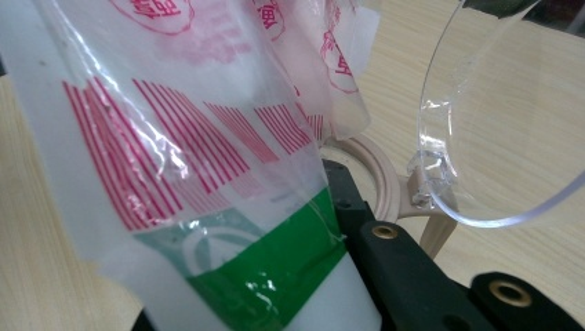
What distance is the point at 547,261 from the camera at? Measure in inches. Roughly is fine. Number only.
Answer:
8
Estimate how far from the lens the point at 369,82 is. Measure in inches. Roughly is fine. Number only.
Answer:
13
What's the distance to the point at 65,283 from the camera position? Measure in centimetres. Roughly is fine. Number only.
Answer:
20
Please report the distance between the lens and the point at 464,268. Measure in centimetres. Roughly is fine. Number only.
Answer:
20
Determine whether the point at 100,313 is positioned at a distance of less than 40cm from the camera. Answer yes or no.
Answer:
Yes
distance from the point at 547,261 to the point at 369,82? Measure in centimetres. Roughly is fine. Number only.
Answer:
22
